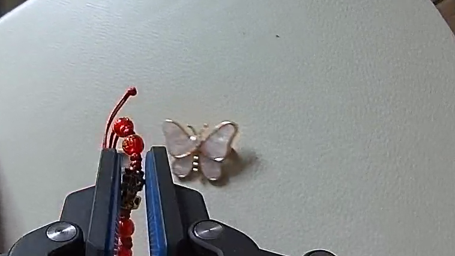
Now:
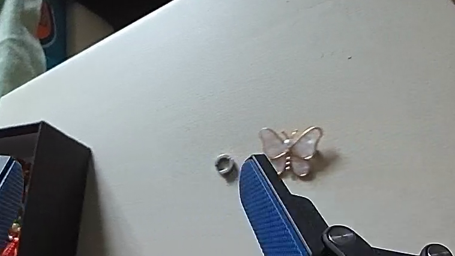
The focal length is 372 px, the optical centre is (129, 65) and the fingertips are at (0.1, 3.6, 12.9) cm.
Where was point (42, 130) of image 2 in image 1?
out of view
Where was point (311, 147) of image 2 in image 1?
[223, 146]
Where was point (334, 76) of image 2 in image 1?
[251, 57]
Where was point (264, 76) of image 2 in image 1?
[169, 56]
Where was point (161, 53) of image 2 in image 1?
[58, 27]
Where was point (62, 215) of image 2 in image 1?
out of view
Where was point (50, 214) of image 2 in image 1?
out of view
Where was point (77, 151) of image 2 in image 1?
out of view
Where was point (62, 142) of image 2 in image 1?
out of view
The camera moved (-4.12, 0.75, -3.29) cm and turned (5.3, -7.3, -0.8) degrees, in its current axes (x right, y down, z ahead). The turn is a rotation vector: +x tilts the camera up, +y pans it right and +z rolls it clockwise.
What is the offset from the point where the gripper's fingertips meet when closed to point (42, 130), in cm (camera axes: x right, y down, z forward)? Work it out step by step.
Match in image 1: out of view, so can't triangulate
Depth ≈ 26.3 cm
Right of the camera ≈ -6.3 cm
Down from the camera ≈ 4.8 cm
From the fingertips = (right, down, depth) - fingertips = (-6.3, 4.8, 26.3) - (0.1, 3.6, 12.9) = (-6.4, 1.2, 13.4) cm
Between the fingers? no
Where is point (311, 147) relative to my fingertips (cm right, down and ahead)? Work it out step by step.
Match in image 1: (223, 146)
Lens distortion: too large to triangulate
Depth ≈ 19.8 cm
Right of the camera ≈ 10.8 cm
Down from the camera ≈ 4.9 cm
From the fingertips = (right, down, depth) - fingertips = (10.8, 4.9, 19.8) - (0.1, 3.6, 12.9) = (10.7, 1.3, 6.9) cm
Between the fingers? no
